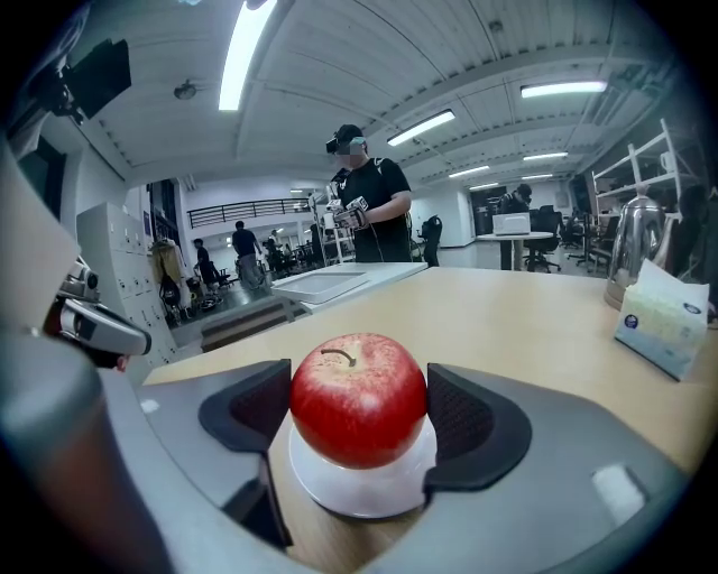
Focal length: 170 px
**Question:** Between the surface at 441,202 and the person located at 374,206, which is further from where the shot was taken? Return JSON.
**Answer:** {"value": "surface at 441,202"}

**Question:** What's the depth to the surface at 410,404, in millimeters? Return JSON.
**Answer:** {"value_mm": 66}

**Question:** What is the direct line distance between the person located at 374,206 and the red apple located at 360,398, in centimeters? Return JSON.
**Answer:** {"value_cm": 98.6}

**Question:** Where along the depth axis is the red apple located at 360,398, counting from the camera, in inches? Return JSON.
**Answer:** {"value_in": 2.5}

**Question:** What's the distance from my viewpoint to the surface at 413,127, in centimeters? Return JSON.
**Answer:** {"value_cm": 191.6}

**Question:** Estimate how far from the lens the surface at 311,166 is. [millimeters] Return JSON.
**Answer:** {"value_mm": 3019}

